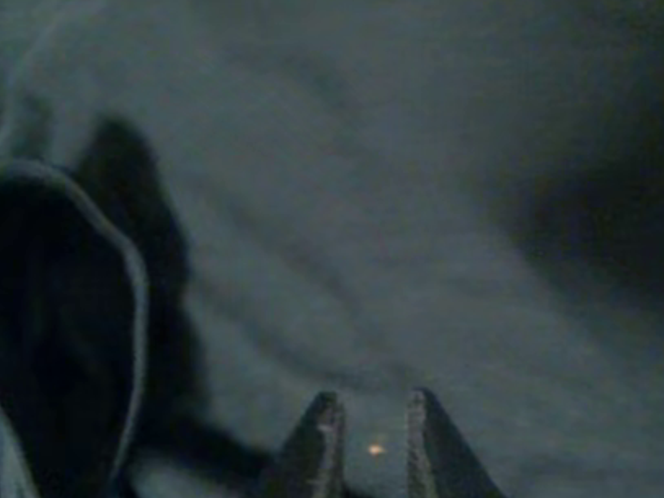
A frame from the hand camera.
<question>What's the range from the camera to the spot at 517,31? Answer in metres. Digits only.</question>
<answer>0.150</answer>
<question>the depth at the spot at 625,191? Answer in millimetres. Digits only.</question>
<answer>135</answer>
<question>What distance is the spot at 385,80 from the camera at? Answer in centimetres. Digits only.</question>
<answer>17.1</answer>
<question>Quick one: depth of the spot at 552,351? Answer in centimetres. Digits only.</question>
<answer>14.4</answer>
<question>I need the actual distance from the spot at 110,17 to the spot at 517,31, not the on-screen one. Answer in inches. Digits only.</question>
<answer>7.1</answer>
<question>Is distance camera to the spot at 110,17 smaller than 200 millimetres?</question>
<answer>Nope</answer>
